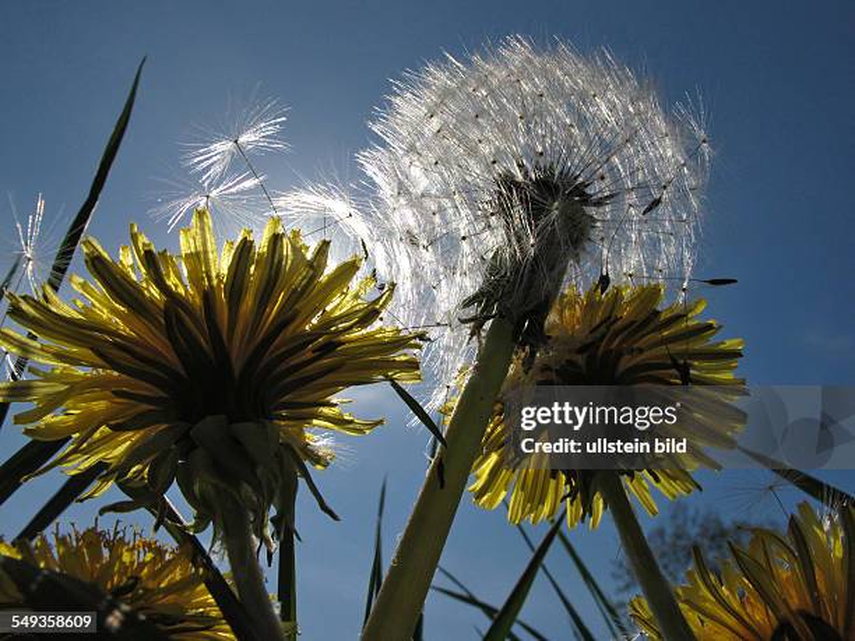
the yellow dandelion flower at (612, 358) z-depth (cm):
17.4
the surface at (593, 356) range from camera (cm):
17.3
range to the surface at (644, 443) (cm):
17.2
